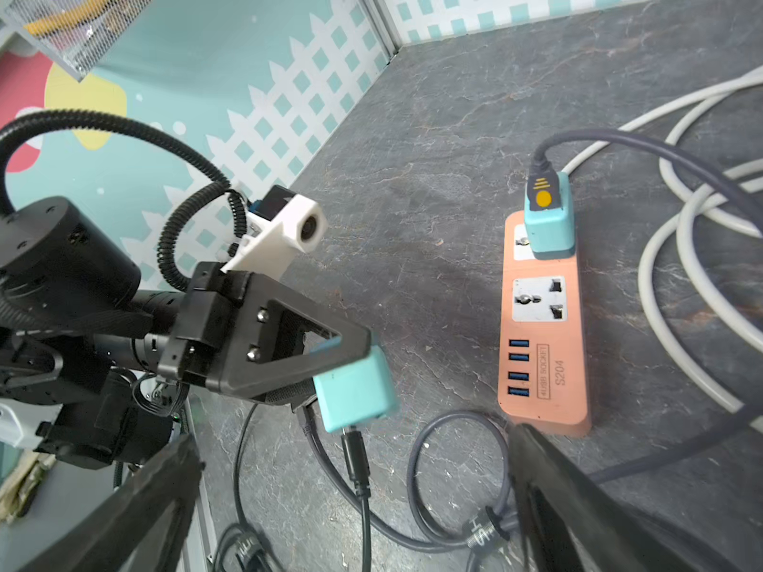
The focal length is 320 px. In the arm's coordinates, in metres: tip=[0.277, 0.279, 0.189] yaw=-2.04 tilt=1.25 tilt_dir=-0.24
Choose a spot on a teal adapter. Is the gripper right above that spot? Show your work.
Teal adapter: pixel (547, 205)
Spot straight below the gripper: (499, 521)
Offset right in the image ≈ 0.093 m
Offset up in the image ≈ 0.145 m
Image right, in the arm's axes = (cos(yaw), sin(yaw)) = (cos(-2.04), sin(-2.04)) = (-0.452, -0.892)
Image up, in the arm's axes = (-sin(yaw), cos(yaw)) = (0.892, -0.452)
Move = offset right * image right + offset up * image up = 0.093 * (-0.452, -0.892) + 0.145 * (0.892, -0.452) = (0.087, -0.148) m
New position = tip + move = (0.277, 0.279) + (0.087, -0.148) = (0.364, 0.131) m
Distance to move = sqrt(0.087^2 + (-0.148)^2) = 0.172 m
Lined up (within 0.02 m)? 0.172 >= 0.02, so no
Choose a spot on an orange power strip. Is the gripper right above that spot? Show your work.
Orange power strip: pixel (541, 354)
Spot straight below the gripper: (499, 521)
Offset right in the image ≈ 0.055 m
Offset up in the image ≈ 0.081 m
Image right, in the arm's axes = (cos(yaw), sin(yaw)) = (cos(-2.04), sin(-2.04)) = (-0.452, -0.892)
Image up, in the arm's axes = (-sin(yaw), cos(yaw)) = (0.892, -0.452)
Move = offset right * image right + offset up * image up = 0.055 * (-0.452, -0.892) + 0.081 * (0.892, -0.452) = (0.047, -0.086) m
New position = tip + move = (0.277, 0.279) + (0.047, -0.086) = (0.324, 0.193) m
Distance to move = sqrt(0.047^2 + (-0.086)^2) = 0.098 m
Lined up (within 0.02 m)? 0.098 >= 0.02, so no
